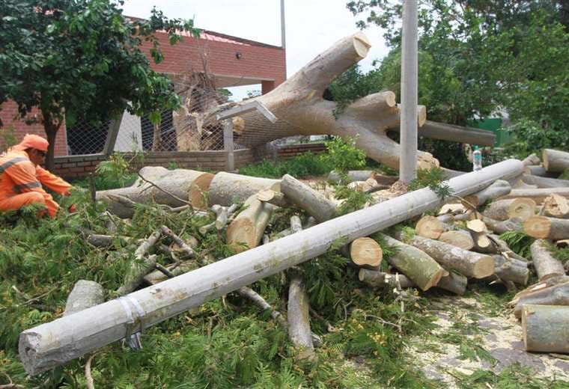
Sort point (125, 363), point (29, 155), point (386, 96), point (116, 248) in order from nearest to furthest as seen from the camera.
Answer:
point (125, 363)
point (116, 248)
point (29, 155)
point (386, 96)

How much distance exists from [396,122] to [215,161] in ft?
12.7

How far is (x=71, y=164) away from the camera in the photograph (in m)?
9.86

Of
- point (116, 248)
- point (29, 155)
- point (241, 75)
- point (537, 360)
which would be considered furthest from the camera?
point (241, 75)

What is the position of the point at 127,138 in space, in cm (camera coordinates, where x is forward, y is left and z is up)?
(1239, 386, 139)

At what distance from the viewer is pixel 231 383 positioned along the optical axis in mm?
2855

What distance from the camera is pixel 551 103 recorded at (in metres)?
10.8

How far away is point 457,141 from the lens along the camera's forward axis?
11.0m

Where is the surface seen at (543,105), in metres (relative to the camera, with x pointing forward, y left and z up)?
(10.93, -5.62, 1.93)

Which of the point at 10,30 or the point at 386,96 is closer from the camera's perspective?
the point at 10,30

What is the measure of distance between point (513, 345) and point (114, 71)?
21.2ft

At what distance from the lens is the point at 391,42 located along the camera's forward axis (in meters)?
15.6

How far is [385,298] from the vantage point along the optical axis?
4008 mm

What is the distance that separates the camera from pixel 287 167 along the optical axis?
11273 mm

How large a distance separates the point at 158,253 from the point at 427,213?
291cm

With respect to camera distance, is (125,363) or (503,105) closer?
(125,363)

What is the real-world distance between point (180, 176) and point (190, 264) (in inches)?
85.9

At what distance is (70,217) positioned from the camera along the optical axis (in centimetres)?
441

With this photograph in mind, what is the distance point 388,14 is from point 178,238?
61.6 feet

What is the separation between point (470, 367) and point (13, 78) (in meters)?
6.25

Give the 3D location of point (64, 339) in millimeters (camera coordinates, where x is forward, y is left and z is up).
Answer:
(2504, 1094, -721)

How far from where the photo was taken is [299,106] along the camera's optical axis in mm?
10789
